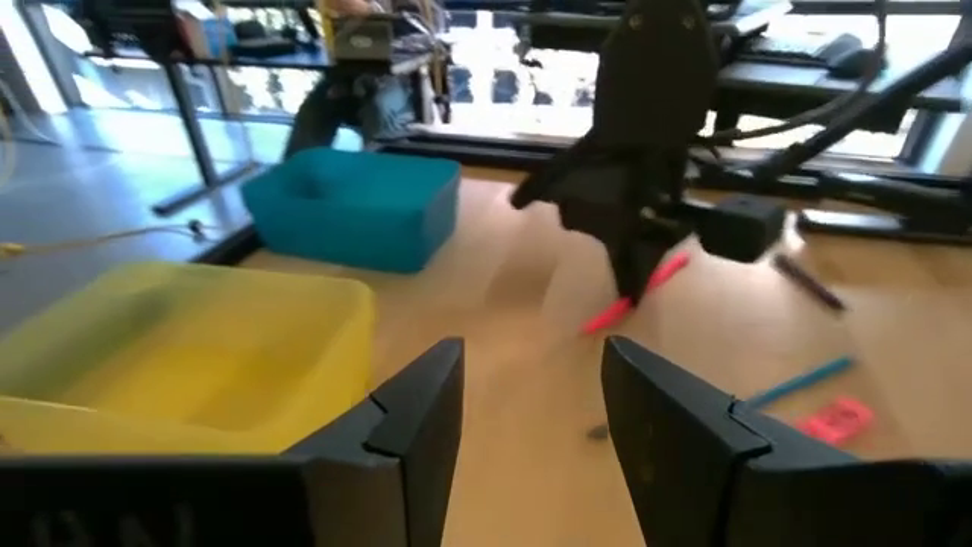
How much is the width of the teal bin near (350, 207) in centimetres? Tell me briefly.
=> It measures about 20.3 centimetres.
